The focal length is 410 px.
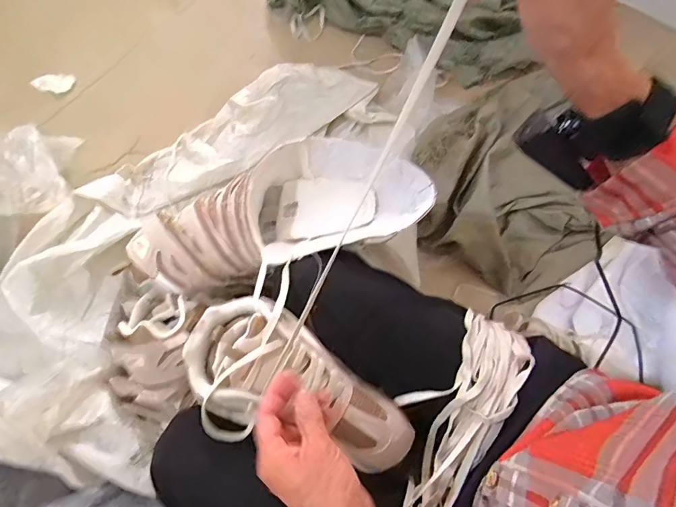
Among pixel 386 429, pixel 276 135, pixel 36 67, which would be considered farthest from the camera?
pixel 36 67

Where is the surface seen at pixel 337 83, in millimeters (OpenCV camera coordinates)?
(-2, -392, 950)

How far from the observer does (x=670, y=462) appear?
189 mm

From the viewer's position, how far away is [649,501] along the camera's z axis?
7.42 inches

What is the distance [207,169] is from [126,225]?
19.9 centimetres

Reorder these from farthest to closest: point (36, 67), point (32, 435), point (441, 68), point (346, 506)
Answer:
point (36, 67) → point (441, 68) → point (32, 435) → point (346, 506)

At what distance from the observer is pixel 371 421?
409 mm

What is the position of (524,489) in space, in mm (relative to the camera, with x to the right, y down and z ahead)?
(132, 167, 292)

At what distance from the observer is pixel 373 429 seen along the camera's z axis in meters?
0.41

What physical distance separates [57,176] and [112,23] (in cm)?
53.4

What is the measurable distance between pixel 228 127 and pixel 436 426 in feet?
2.50

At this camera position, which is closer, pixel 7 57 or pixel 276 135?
pixel 276 135

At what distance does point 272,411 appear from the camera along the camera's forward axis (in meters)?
0.34

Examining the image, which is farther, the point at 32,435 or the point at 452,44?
the point at 452,44

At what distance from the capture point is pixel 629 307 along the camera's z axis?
775 millimetres

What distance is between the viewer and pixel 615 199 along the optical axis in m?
0.31

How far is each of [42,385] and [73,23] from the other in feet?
3.29

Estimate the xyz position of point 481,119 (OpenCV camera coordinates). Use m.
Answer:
(0.314, -0.293, 0.903)

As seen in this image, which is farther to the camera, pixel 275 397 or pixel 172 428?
pixel 172 428

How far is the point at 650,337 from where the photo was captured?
0.75 metres

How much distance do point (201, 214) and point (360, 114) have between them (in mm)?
492

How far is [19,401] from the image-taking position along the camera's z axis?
0.64 metres

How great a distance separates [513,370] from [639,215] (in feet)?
0.61
